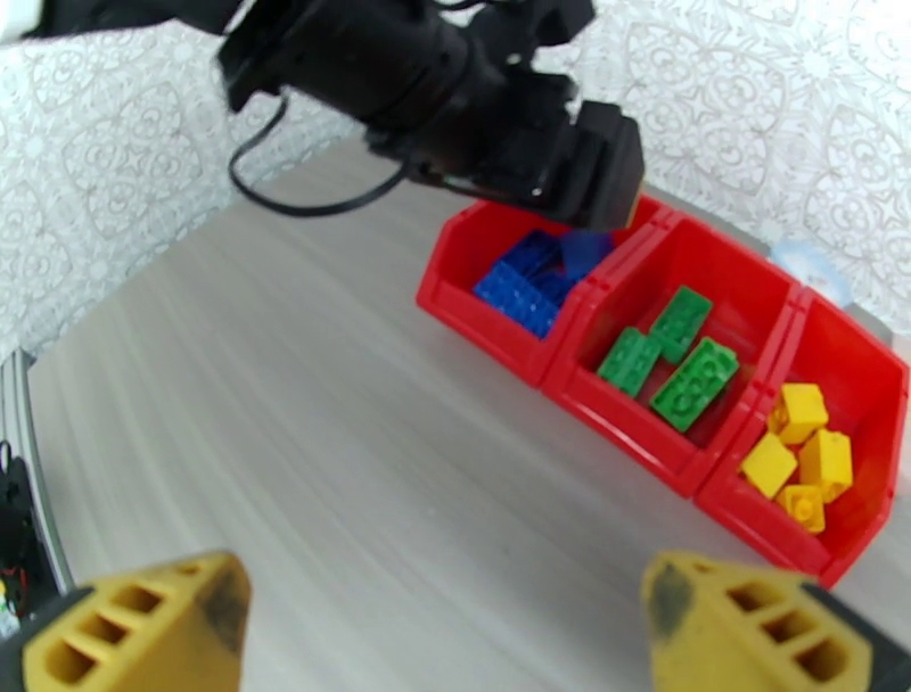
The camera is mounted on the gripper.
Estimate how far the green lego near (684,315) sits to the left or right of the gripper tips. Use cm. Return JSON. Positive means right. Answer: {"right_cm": 17.6}
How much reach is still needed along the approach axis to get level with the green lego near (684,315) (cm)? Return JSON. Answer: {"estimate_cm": 25.0}
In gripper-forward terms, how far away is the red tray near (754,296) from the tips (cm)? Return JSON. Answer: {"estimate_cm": 23.5}
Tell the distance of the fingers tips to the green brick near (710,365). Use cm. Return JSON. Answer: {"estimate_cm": 26.9}
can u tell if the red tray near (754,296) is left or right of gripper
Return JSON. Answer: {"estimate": "right"}
